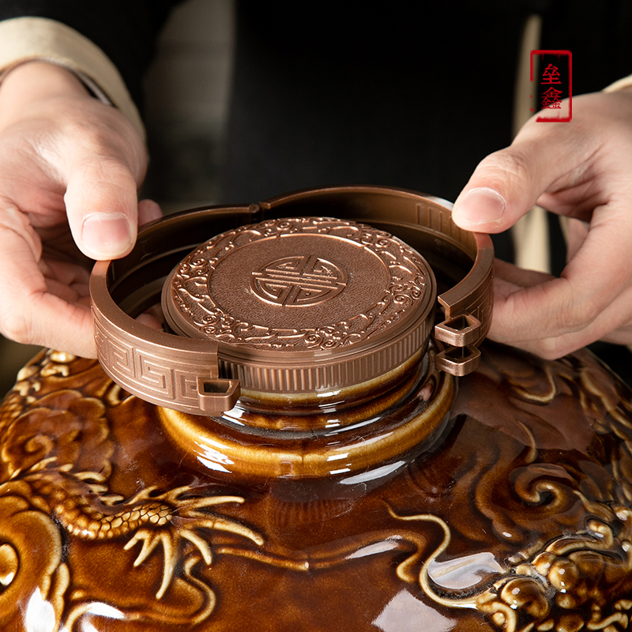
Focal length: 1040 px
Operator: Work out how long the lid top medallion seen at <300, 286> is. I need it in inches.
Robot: I'd say 3 in.
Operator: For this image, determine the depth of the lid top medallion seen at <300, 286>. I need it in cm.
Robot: About 34 cm.
